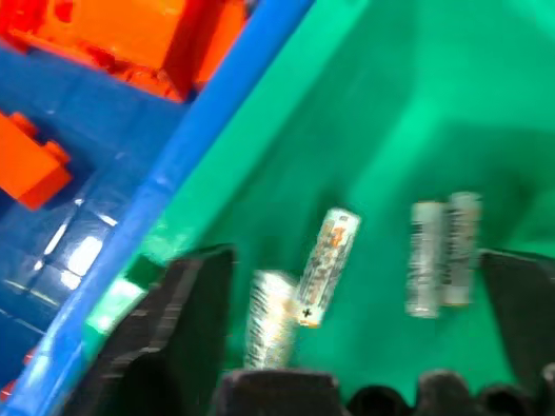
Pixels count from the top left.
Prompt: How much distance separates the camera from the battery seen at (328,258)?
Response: 17.3 centimeters

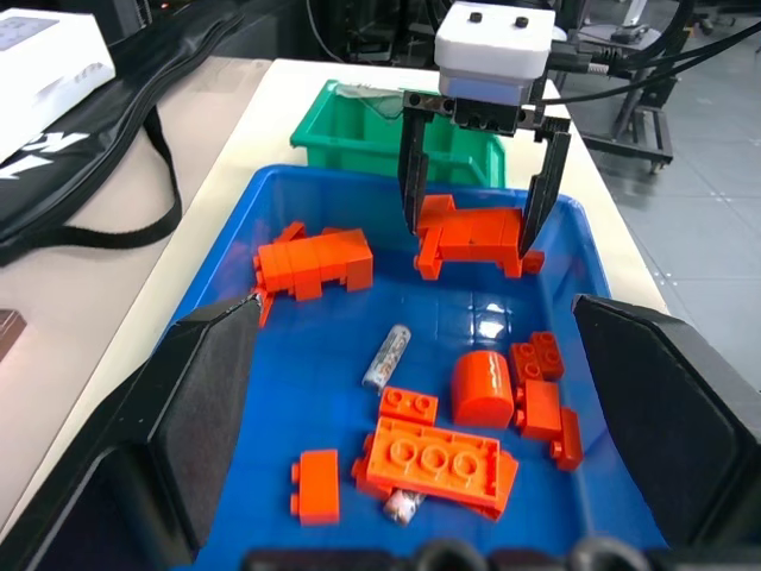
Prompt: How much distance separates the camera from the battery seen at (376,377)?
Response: 26.1 centimeters

